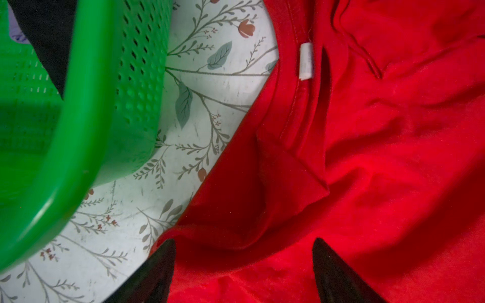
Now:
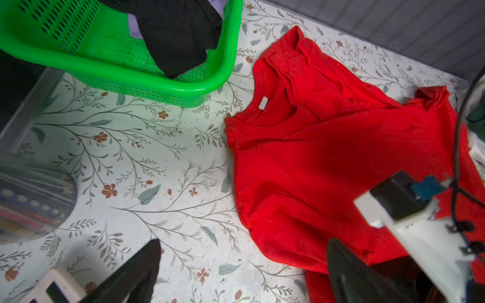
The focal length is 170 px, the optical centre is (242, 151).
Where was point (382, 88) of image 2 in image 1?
out of view
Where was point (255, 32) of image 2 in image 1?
out of view
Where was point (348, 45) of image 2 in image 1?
out of view
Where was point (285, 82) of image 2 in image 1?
[331, 74]
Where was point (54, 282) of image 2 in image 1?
out of view
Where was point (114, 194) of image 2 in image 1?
out of view
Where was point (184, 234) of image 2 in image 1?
out of view
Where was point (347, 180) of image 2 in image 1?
out of view
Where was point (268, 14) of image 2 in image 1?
out of view
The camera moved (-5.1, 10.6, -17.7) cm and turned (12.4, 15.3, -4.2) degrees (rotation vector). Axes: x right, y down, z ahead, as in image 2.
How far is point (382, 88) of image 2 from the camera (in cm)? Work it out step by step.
In image 1: out of view, so can't triangulate
Estimated depth ~ 42.0 cm
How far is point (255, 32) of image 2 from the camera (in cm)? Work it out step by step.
In image 1: out of view, so can't triangulate
Estimated depth ~ 38.2 cm
